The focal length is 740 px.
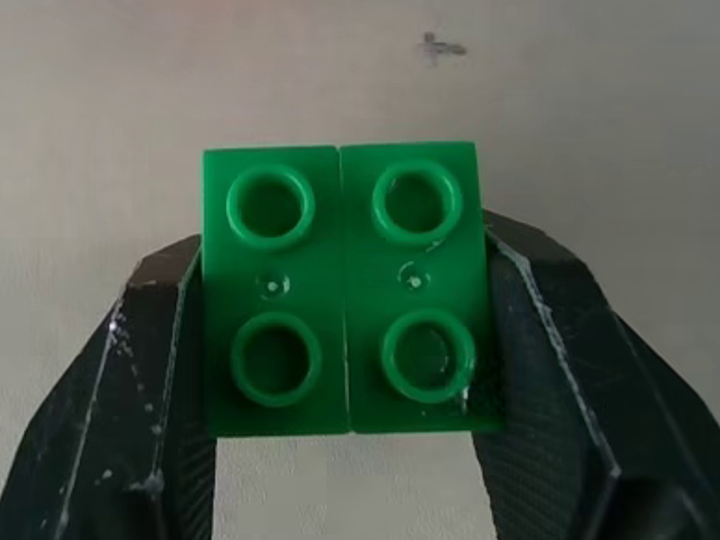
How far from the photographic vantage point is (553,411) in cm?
7.0

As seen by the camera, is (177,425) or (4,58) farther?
(4,58)

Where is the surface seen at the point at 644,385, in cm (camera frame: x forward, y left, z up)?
(6.8, -2.5, -1.0)

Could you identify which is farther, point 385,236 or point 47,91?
point 47,91

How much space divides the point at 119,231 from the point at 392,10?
68 millimetres

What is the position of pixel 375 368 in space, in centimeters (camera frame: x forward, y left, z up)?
(8.4, -0.2, -1.1)

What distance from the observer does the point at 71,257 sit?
0.125 meters

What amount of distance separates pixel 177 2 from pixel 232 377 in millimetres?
91

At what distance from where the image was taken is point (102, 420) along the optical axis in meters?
0.064

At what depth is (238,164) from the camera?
8.5 centimetres

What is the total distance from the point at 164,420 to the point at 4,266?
0.078m

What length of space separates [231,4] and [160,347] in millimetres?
94

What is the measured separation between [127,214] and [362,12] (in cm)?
6.1

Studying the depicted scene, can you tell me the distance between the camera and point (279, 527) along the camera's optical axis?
0.100 metres

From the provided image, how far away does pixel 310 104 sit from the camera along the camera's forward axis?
136 millimetres

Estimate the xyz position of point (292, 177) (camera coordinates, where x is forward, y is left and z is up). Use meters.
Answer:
(0.083, 0.008, 0.011)

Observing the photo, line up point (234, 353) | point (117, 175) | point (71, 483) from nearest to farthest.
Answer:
1. point (71, 483)
2. point (234, 353)
3. point (117, 175)

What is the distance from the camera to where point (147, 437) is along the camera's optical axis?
63 mm

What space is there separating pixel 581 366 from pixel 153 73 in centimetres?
10.2

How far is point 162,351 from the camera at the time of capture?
6.9cm

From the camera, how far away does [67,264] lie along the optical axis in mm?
125

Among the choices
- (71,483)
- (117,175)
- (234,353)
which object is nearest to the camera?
(71,483)

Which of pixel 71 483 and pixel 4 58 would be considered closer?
pixel 71 483
